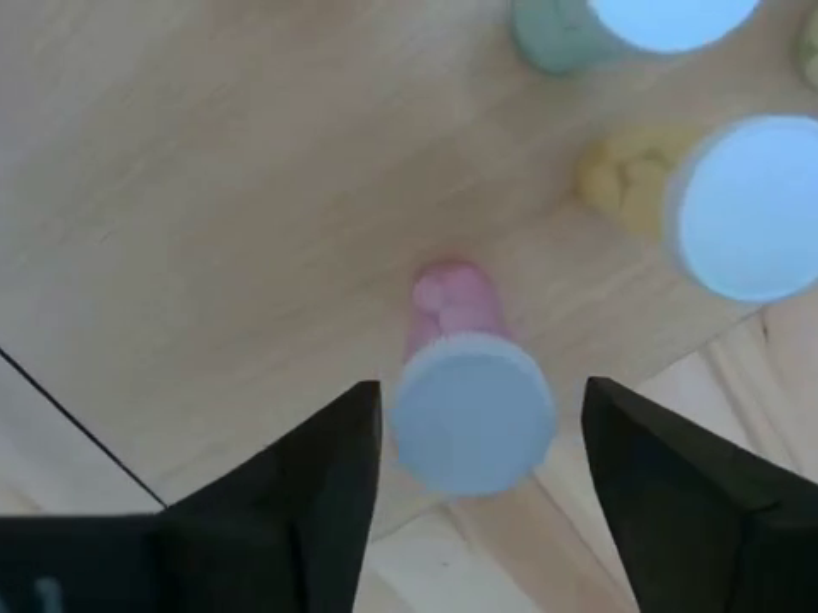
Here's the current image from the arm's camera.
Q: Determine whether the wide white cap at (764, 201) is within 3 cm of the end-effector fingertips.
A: No
